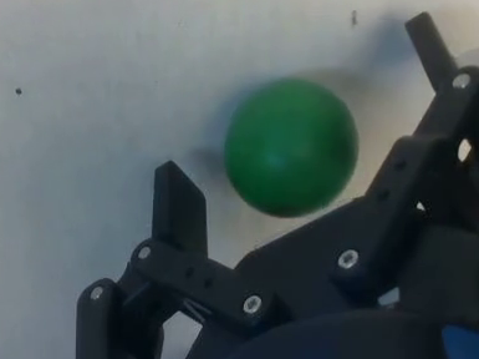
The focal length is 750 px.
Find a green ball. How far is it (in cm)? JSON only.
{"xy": [292, 136], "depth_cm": 22.4}
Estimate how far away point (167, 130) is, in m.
0.27
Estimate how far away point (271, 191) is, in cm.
23.2
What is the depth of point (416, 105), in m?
0.26
